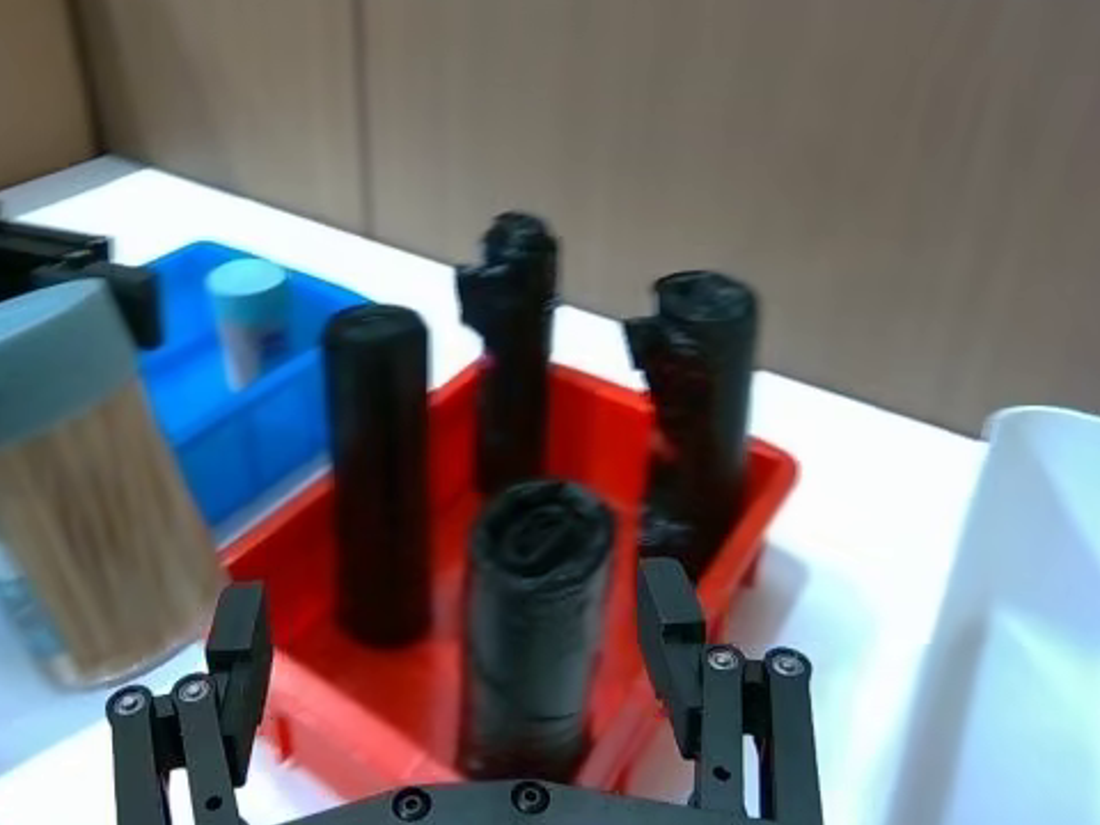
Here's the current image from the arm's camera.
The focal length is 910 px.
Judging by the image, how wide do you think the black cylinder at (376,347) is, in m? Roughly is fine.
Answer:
0.04 meters.
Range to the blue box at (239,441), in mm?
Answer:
476 millimeters.
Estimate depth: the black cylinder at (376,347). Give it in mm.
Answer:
343 millimeters.
